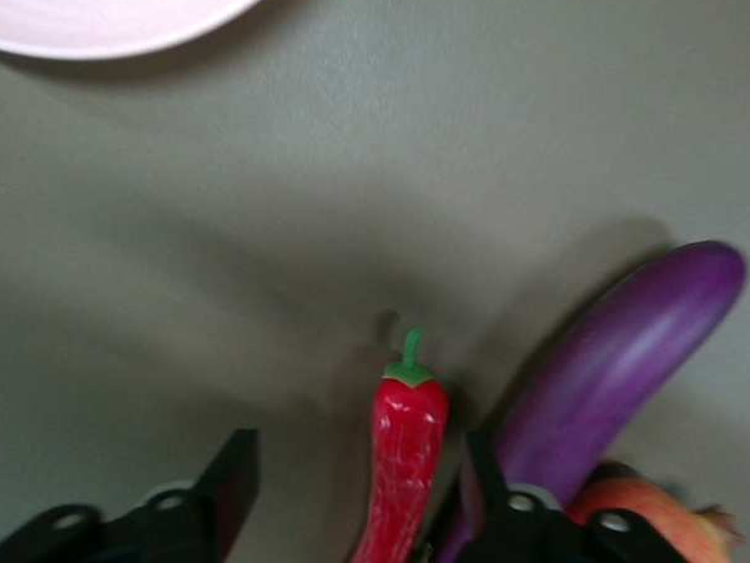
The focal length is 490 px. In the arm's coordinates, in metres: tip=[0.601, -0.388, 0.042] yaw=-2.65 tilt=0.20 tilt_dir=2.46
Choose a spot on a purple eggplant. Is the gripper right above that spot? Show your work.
Purple eggplant: at (645, 326)
Spot straight below the gripper: (357, 378)
Error right in the image: about 0.114 m
Error up in the image: about 0.030 m
Image right, in the arm's axes = (cos(yaw), sin(yaw)) = (cos(-2.65), sin(-2.65)) = (-0.882, -0.472)
Image up, in the arm's axes = (-sin(yaw), cos(yaw)) = (0.472, -0.882)
Move = error right * image right + error up * image up = 0.114 * (-0.882, -0.472) + 0.030 * (0.472, -0.882) = (-0.086, -0.080) m
Target = tip + move = (0.601, -0.388) + (-0.086, -0.080) = (0.515, -0.468) m
Length of the move = sqrt((-0.086)^2 + (-0.080)^2) = 0.117 m
Lined up (within 0.02 m)? 0.117 >= 0.02, so no
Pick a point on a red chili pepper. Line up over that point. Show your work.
Red chili pepper: at (409, 403)
Spot straight below the gripper: (357, 378)
Error right in the image: about 0.021 m
Error up in the image: about -0.002 m
Image right, in the arm's axes = (cos(yaw), sin(yaw)) = (cos(-2.65), sin(-2.65)) = (-0.882, -0.472)
Image up, in the arm's axes = (-sin(yaw), cos(yaw)) = (0.472, -0.882)
Move = error right * image right + error up * image up = 0.021 * (-0.882, -0.472) + (-0.002) * (0.472, -0.882) = (-0.019, -0.008) m
Target = tip + move = (0.601, -0.388) + (-0.019, -0.008) = (0.582, -0.396) m
Length of the move = sqrt((-0.019)^2 + (-0.008)^2) = 0.021 m
Already lined up (within 0.02 m)? 0.021 >= 0.02, so no
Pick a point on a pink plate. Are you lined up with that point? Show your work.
Pink plate: at (50, 10)
Spot straight below the gripper: (357, 378)
Error right in the image: about -0.095 m
Error up in the image: about 0.145 m
Image right, in the arm's axes = (cos(yaw), sin(yaw)) = (cos(-2.65), sin(-2.65)) = (-0.882, -0.472)
Image up, in the arm's axes = (-sin(yaw), cos(yaw)) = (0.472, -0.882)
Move = error right * image right + error up * image up = -0.095 * (-0.882, -0.472) + 0.145 * (0.472, -0.882) = (0.152, -0.083) m
Target = tip + move = (0.601, -0.388) + (0.152, -0.083) = (0.753, -0.471) m
Length of the move = sqrt(0.152^2 + (-0.083)^2) = 0.173 m
Lined up (within 0.02 m)? 0.173 >= 0.02, so no
